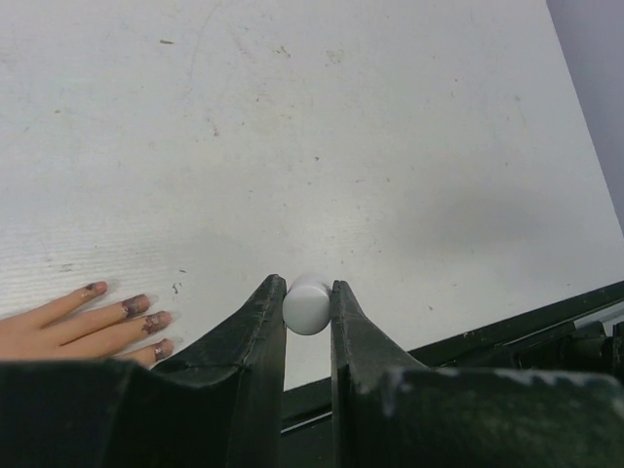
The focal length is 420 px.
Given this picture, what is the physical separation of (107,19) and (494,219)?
0.502 m

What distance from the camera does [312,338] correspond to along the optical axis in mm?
407

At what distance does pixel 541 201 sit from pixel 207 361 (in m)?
0.660

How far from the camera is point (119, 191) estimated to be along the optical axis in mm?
360

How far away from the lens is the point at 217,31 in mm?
442

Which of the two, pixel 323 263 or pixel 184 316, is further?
pixel 323 263

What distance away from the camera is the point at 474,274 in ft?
1.718

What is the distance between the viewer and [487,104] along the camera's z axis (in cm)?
62.0

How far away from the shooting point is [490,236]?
0.553m

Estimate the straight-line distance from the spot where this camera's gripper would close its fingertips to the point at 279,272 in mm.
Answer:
260

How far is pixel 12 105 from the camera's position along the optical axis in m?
0.341

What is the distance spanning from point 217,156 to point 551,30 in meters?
0.707

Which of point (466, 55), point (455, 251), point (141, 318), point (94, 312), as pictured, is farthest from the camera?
point (466, 55)

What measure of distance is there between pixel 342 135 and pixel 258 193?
0.430ft

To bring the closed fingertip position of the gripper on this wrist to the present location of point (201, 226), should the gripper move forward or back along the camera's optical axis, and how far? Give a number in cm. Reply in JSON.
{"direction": "forward", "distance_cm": 23.5}

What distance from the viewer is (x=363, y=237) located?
0.460 metres

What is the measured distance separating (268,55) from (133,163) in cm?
19.5

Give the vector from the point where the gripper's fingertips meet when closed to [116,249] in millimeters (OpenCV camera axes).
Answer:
(-159, -6, 199)

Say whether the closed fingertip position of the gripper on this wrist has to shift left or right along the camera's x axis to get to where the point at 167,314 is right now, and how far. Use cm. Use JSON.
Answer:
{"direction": "left", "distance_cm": 11.8}

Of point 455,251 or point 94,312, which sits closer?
point 94,312

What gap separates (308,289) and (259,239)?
0.283m

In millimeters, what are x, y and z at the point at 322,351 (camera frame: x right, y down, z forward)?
(10, 114, 408)

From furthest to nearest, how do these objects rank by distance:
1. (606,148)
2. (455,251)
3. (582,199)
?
1. (606,148)
2. (582,199)
3. (455,251)

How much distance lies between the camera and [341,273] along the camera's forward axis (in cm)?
43.7

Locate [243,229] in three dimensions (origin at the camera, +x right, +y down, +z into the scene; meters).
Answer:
(-0.065, -0.004, 0.402)

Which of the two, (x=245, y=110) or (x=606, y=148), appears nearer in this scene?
(x=245, y=110)

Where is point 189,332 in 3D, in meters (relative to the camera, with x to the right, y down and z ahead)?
(-0.103, 0.084, 0.358)
